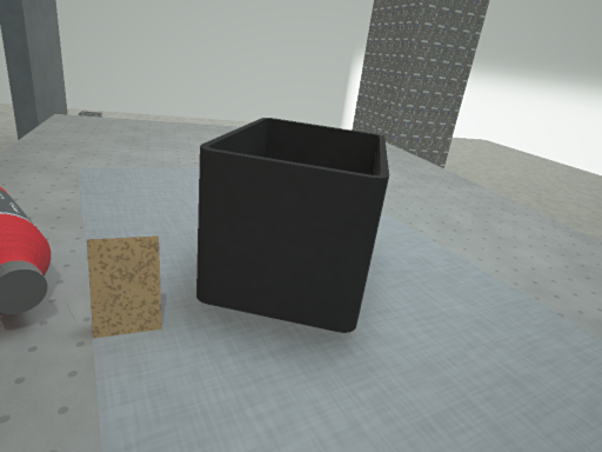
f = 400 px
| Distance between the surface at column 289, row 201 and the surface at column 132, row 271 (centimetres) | 11.1 centimeters |
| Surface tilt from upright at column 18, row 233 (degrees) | 51° |
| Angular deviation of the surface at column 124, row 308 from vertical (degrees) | 15° |
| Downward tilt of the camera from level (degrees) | 23° |
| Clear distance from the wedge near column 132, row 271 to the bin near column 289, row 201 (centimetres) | 3.1 centimeters |
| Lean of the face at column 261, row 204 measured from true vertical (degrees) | 0° |
